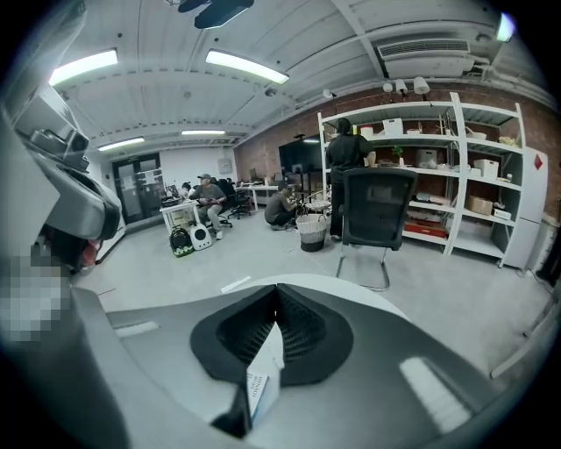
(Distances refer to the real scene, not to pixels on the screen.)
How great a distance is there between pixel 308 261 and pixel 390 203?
99.7 centimetres

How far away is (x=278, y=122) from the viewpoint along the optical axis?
2947 mm

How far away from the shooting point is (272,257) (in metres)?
1.60

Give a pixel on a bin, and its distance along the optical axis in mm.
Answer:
(311, 230), 1511 mm

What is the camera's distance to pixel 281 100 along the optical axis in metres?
2.17

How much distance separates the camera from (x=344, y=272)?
1.19 m

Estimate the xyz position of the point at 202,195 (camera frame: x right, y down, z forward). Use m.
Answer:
(-1.458, -0.488, 2.320)

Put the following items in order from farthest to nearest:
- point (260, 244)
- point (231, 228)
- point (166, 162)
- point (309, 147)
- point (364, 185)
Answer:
point (166, 162) → point (231, 228) → point (309, 147) → point (260, 244) → point (364, 185)

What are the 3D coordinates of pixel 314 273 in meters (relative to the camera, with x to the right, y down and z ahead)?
(0.350, 0.523, 1.242)

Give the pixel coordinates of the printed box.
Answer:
(261, 379)

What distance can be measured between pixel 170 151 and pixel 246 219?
4018 millimetres

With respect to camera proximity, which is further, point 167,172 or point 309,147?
point 167,172

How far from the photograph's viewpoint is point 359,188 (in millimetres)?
816

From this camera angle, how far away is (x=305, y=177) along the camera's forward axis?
2.75 metres

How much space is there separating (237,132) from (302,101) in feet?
8.61

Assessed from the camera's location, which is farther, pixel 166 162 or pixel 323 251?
pixel 166 162

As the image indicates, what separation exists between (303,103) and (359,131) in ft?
4.81

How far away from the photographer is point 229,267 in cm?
146.2

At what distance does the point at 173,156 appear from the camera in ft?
12.41
